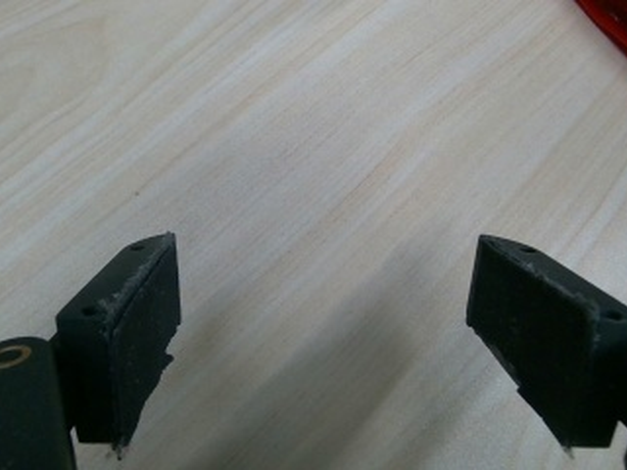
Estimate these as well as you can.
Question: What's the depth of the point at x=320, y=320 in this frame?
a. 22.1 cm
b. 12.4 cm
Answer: b

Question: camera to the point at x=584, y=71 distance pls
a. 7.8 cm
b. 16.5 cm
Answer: b

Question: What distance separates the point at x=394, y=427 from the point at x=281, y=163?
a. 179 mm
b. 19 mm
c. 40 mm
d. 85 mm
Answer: d

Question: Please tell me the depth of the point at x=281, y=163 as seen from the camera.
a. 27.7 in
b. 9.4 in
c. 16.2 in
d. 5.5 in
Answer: d

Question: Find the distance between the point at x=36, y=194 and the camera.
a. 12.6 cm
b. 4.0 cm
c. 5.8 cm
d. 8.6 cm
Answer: a

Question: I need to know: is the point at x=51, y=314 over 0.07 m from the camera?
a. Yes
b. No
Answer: a

